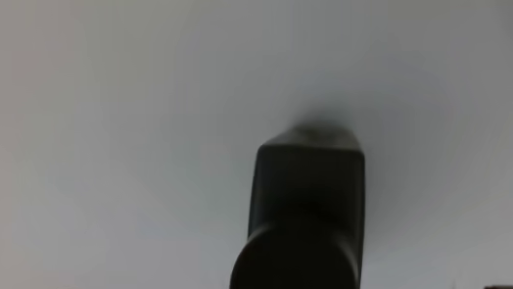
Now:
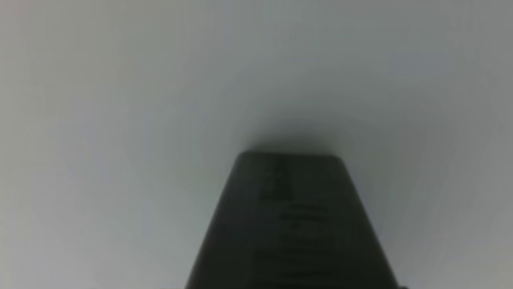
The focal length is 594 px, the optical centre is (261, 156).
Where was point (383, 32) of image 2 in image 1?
[403, 48]
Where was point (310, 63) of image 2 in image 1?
[359, 66]
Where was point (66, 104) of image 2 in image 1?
[209, 89]
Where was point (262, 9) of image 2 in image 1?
[331, 33]
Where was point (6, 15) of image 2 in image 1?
[178, 35]
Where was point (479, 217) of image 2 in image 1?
[463, 165]
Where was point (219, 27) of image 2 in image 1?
[304, 44]
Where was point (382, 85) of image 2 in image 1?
[403, 80]
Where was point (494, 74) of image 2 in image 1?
[472, 75]
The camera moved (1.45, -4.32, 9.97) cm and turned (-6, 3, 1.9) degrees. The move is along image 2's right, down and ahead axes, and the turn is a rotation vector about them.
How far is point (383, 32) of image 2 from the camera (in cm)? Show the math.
Same point in image 1: (403, 48)
Lens distortion: small
Corrected for the turn = (403, 48) rotated by (6, -3, -1.9) degrees = (369, -20)
Parallax in y = -20 - 32 = -52 px
Pixels from centre = -20 - 156 = -176 px
Depth = (focal length * move down - pixels from centre * move ahead) / parallax = (594 * (-4.32) - (-176) * 9.97) / (-52) = (-2566.08 - (-1754.72)) / (-52) = -811.36 / (-52) = 15.6 cm
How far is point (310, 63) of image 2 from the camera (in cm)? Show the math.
Same point in image 1: (359, 66)
Lens distortion: small
Corrected for the turn = (359, 66) rotated by (6, -3, -1.9) degrees = (325, -1)
Parallax in y = -1 - 63 = -64 px
Pixels from centre = -1 - 156 = -157 px
Depth = (focal length * move down - pixels from centre * move ahead) / parallax = (594 * (-4.32) - (-157) * 9.97) / (-64) = (-2566.08 - (-1565.29)) / (-64) = -1000.79 / (-64) = 15.6 cm
